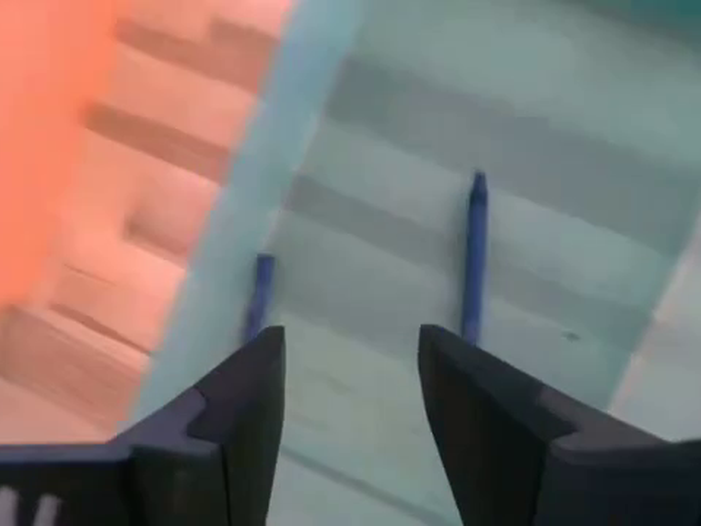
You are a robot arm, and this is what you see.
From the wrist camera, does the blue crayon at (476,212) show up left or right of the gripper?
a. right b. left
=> a
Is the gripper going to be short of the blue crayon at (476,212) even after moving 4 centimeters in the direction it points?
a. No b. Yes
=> b
